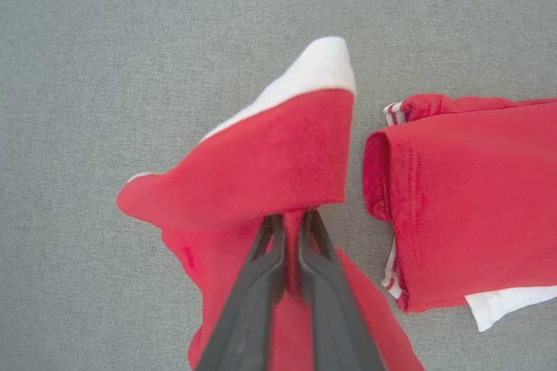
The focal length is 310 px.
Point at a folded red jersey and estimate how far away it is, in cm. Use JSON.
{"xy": [501, 195], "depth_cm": 20.0}
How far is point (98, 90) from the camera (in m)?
0.26
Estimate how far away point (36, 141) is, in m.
0.26
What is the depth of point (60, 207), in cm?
25.3
